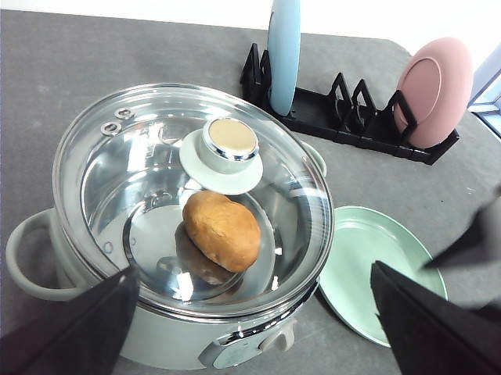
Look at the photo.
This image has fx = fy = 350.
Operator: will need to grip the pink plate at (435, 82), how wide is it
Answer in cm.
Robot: 12.5 centimeters.
